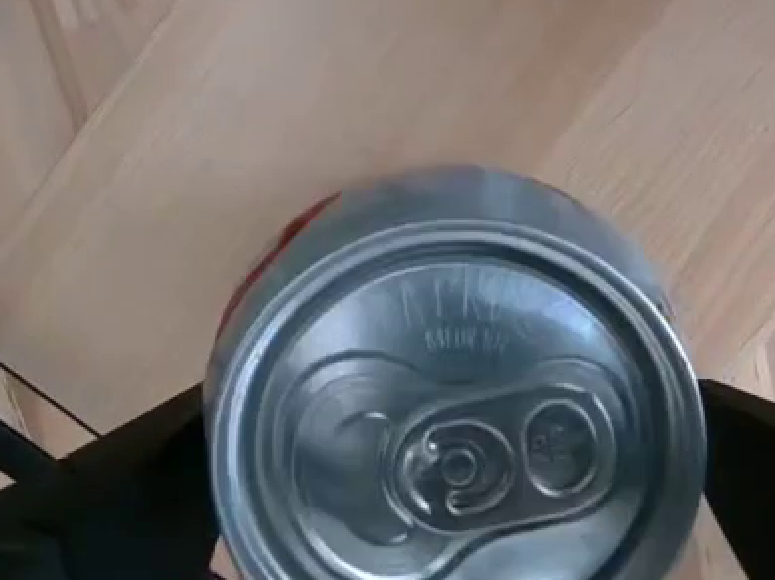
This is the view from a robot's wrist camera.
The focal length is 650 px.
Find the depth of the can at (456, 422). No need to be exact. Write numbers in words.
Three inches.
